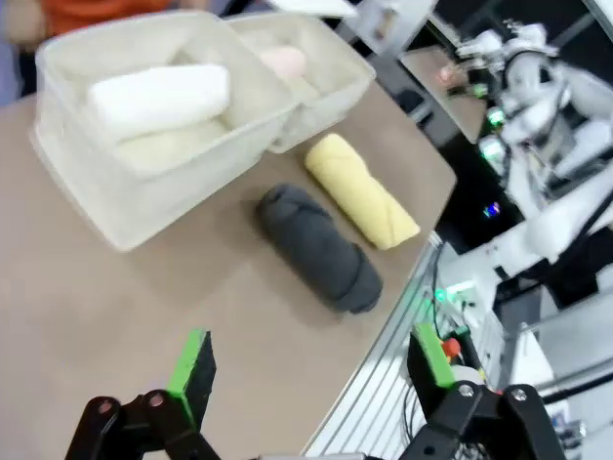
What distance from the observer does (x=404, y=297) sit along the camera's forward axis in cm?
82.4

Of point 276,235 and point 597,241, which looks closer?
point 276,235

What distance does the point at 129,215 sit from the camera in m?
0.32

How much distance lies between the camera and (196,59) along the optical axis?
19.15 inches

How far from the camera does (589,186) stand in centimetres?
61.7

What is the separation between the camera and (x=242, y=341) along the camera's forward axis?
0.40 meters

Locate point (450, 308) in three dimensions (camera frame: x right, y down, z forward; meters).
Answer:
(0.388, 0.209, 0.883)

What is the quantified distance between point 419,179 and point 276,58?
0.45 metres

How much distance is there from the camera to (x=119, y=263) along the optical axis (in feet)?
1.16

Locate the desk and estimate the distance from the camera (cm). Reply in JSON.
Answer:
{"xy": [141, 311], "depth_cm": 34.4}

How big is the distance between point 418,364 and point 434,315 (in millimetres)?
812

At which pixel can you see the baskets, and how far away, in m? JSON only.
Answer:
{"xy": [92, 197], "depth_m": 0.330}

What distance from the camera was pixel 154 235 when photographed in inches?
15.50

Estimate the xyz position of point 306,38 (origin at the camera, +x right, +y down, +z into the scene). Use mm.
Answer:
(-1, -414, 689)

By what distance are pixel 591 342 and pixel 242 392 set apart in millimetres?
2622

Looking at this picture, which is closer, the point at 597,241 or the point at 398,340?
the point at 398,340

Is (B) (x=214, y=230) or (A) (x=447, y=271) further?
(A) (x=447, y=271)

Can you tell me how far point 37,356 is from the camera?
0.835ft

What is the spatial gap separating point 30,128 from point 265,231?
1.186 ft
